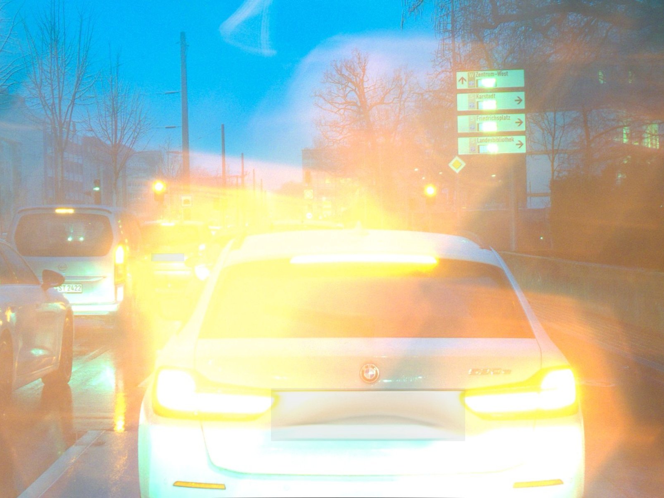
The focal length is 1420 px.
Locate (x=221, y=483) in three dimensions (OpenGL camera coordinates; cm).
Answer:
(-40, -84, -514)

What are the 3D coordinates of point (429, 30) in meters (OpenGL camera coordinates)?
(2.51, 5.61, -36.65)

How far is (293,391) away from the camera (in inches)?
204

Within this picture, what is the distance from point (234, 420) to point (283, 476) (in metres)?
0.27

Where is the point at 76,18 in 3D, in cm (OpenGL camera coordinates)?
(-638, 572, -3550)

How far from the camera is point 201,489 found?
5168 millimetres

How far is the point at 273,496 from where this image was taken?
512 cm

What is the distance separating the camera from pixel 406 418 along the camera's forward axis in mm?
5194

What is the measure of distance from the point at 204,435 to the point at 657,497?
5.38 ft

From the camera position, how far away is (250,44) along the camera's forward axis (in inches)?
210

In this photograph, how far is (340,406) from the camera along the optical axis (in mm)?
5177

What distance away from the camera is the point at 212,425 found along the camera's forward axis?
16.9 ft

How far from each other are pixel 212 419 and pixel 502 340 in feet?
3.59

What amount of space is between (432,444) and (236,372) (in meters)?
0.76

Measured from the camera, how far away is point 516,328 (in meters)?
5.19

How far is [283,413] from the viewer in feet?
17.0

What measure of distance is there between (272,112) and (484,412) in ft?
4.43

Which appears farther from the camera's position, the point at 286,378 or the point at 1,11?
the point at 1,11

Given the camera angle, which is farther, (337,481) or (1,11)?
(1,11)

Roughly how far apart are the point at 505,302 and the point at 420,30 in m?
32.1
